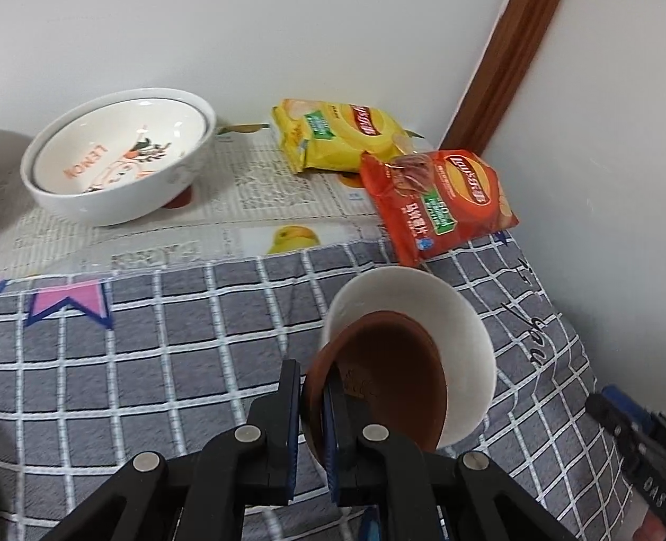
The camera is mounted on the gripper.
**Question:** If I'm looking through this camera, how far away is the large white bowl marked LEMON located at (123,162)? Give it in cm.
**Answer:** Around 28.1 cm.

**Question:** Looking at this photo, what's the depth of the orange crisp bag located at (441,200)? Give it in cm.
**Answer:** Around 30.2 cm.

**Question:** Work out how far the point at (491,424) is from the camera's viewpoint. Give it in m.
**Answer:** Around 0.220 m.

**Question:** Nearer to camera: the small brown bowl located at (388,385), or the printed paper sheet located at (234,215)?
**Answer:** The small brown bowl.

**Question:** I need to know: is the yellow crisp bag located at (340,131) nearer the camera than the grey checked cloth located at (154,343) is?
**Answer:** No.

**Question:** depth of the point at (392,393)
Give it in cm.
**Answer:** Around 13.4 cm.

